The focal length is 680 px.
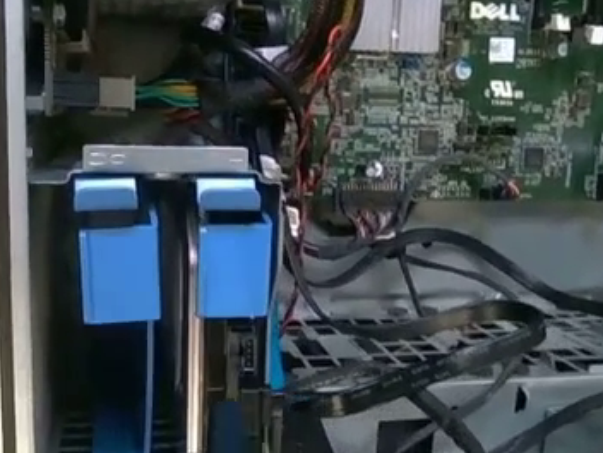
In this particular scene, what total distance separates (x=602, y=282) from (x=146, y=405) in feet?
0.929

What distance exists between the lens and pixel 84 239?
0.175 m

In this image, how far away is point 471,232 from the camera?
1.239ft

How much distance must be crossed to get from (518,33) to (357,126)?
0.094 meters

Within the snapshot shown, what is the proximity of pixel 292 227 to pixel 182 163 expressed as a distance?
0.111 metres

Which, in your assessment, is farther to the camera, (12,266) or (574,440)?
(574,440)

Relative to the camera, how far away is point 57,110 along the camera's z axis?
7.26 inches

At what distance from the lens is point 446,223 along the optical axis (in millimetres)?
371

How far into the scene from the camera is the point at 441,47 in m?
0.341

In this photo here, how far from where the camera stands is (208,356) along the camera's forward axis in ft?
0.651

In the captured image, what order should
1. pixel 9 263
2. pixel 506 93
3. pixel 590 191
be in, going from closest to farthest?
pixel 9 263 → pixel 506 93 → pixel 590 191

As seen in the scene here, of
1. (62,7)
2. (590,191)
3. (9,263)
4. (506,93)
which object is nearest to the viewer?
(9,263)

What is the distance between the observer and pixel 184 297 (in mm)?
197

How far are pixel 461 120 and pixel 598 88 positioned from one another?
78mm

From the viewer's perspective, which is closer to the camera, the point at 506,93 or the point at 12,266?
the point at 12,266

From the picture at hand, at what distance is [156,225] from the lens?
185mm

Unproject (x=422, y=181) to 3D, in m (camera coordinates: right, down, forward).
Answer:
(0.059, -0.023, 0.351)

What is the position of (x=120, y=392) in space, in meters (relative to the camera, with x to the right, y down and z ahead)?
(-0.077, 0.071, 0.282)

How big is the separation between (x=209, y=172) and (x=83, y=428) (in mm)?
141

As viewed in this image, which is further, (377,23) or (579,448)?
(377,23)

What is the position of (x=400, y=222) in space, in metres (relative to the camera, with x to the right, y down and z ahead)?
(0.048, -0.002, 0.348)

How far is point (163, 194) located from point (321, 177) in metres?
0.152

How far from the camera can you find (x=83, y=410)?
10.88 inches
